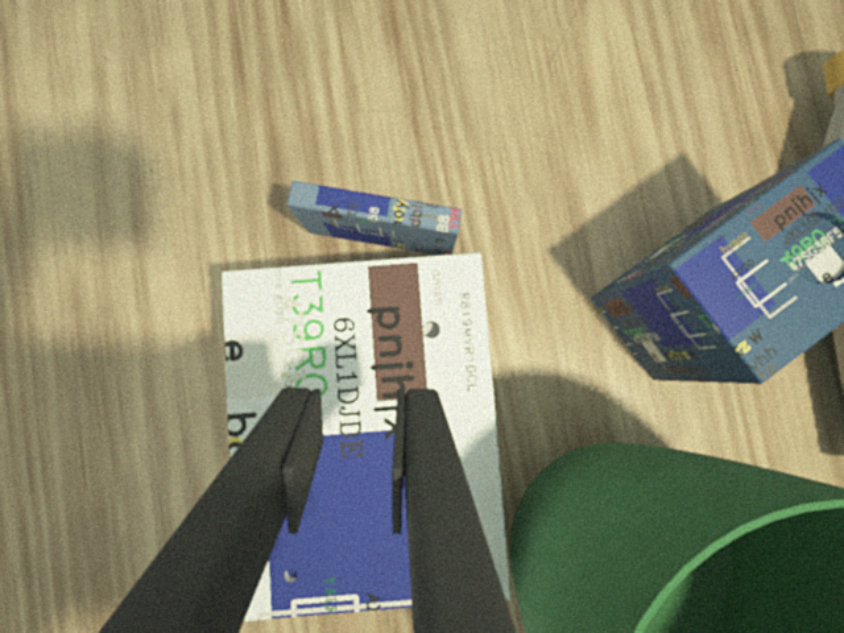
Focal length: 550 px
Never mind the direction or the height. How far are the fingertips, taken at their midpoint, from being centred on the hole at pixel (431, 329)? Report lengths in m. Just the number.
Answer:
0.033
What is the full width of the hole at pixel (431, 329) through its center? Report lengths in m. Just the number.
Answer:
0.007
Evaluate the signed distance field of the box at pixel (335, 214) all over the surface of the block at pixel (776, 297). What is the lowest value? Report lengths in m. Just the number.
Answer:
0.066
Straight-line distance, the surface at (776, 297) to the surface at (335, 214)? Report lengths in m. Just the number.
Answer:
0.153
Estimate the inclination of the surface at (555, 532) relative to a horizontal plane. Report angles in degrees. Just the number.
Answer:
88
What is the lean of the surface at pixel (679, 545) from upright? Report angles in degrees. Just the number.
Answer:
0
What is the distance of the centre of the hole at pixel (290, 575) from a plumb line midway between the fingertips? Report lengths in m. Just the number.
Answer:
0.068
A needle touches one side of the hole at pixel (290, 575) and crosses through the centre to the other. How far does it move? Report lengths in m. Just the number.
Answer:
0.005
